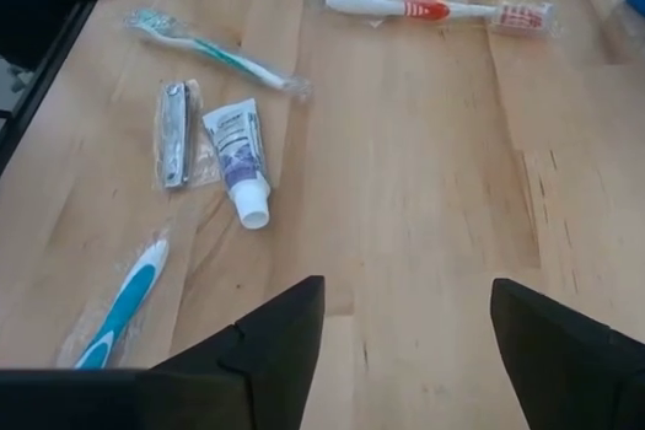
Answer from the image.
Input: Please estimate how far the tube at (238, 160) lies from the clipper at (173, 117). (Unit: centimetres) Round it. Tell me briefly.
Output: It's about 7cm.
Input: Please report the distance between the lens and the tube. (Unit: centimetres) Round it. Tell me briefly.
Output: The camera is 22cm from the tube.
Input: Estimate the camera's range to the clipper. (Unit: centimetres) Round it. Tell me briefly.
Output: The camera is 26cm from the clipper.
